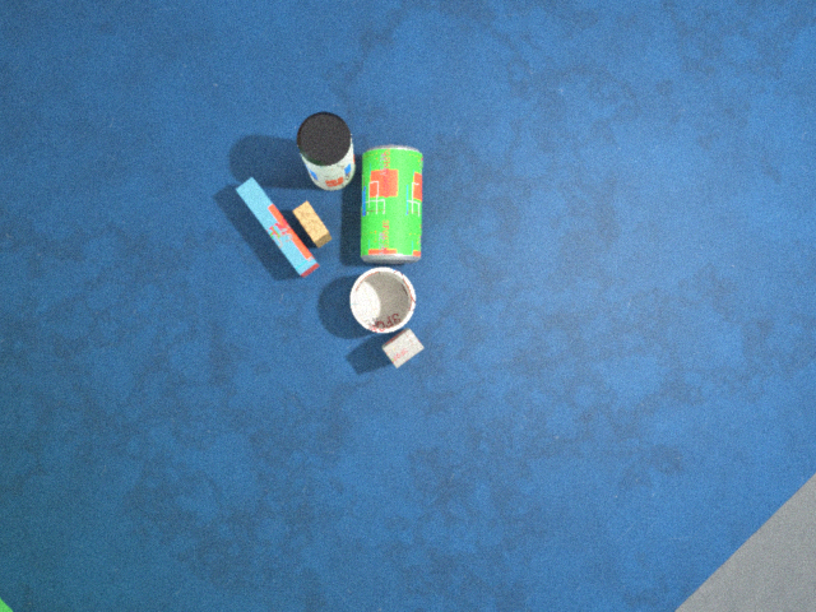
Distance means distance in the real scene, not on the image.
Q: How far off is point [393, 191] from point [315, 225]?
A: around 4 inches
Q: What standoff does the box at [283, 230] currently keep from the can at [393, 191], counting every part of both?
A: around 2 inches
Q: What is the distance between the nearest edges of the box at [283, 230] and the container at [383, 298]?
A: around 2 inches
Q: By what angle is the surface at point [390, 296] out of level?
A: around 0°
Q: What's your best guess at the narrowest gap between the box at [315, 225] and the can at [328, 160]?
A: around 1 inch
